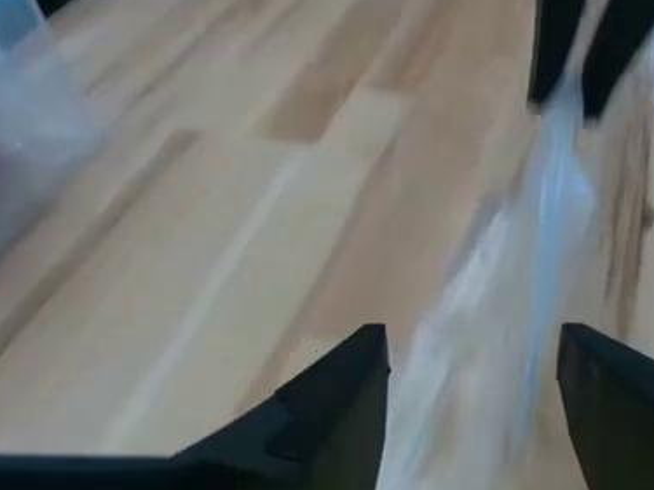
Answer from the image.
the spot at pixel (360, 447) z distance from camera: 81mm.
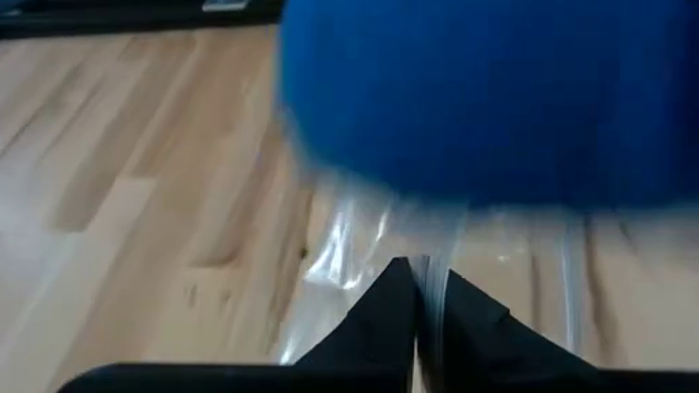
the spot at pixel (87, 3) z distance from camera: 566mm.
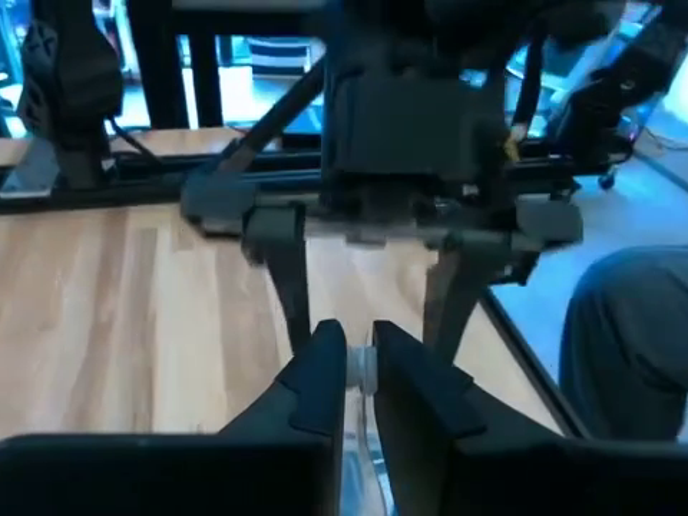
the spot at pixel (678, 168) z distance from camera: 2427mm.
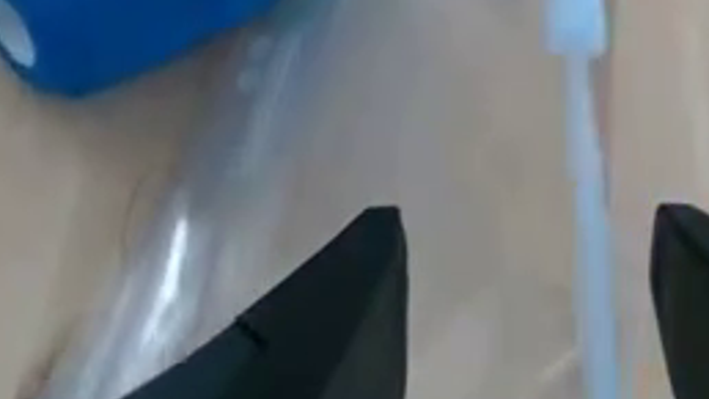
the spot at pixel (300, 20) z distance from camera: 256mm.
